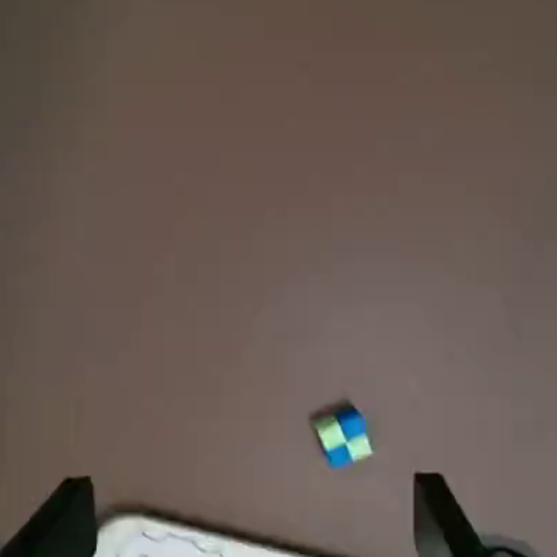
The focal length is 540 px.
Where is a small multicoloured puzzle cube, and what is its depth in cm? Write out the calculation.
Position in the image: (340, 431)
Endpoints: (334, 413), (355, 460)
Size in pixels = √((355 − 334)² + (460 − 413)²) = 51 px
True size ≈ 4.6 cm
Depth = focal length × true size ÷ size in pixels = 540 × 4.6 ÷ 51 = 48.7 cm
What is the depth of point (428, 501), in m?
0.12
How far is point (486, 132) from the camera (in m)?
0.48
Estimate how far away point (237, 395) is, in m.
0.48
